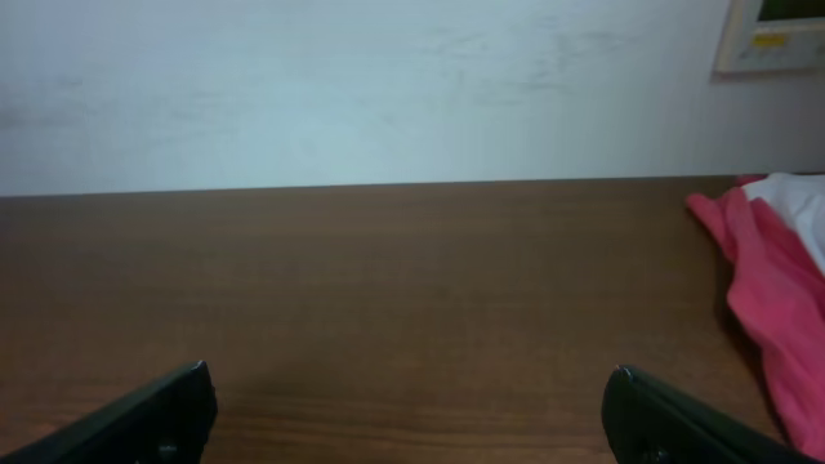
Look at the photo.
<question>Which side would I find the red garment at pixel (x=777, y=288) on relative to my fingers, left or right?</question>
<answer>right</answer>
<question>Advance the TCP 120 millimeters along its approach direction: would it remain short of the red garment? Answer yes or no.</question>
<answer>yes</answer>
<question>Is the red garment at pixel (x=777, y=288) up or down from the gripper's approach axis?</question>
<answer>down</answer>
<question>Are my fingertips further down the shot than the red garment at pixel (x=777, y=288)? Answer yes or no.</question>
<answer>yes</answer>
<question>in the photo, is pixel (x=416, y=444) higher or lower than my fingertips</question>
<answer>lower</answer>
